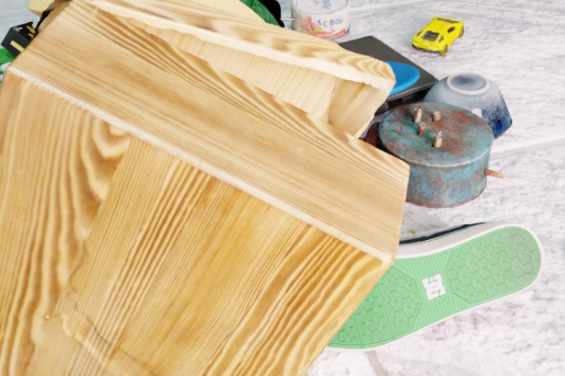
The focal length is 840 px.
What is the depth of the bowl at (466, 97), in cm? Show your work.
Edges: (435, 83), (512, 122)
True size ~ 10.0 cm
Size in the image = sqrt((512 - 435)**2 + (122 - 83)**2) = 86 px
Depth = focal length * true size / size in the image = 840 * 10.0 / 86 = 97.7 cm
